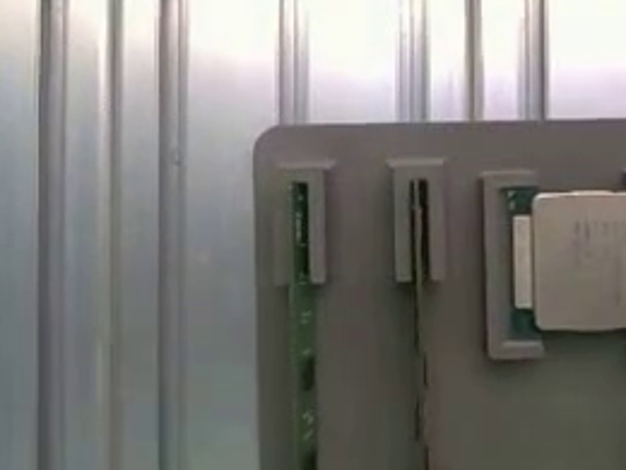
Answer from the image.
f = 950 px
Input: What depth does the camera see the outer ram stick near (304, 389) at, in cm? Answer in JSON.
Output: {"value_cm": 29.2}
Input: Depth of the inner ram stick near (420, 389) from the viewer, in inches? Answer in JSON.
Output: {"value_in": 11.8}
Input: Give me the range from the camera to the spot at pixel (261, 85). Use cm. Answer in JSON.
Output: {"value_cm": 31.5}
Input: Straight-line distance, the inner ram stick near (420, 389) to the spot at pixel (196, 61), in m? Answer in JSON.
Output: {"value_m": 0.130}
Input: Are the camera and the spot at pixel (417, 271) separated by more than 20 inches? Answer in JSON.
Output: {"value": false}
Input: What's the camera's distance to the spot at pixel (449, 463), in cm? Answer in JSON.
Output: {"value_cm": 30.5}
